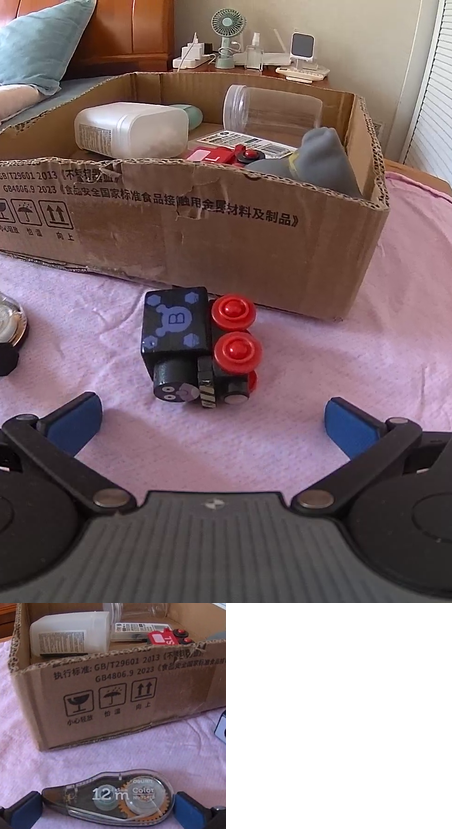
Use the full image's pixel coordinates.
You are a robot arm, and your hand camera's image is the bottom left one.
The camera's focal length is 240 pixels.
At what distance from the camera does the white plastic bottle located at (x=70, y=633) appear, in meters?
0.233 meters from the camera.
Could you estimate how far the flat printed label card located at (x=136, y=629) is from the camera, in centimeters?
30.6 centimeters, roughly.
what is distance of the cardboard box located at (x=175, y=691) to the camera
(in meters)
I'd estimate 0.184 meters.
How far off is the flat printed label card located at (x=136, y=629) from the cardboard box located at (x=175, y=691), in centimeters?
Around 15.7 centimeters, point to point.
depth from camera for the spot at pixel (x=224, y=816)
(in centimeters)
Roughly 8.3 centimeters.
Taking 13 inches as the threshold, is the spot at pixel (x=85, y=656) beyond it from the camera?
No
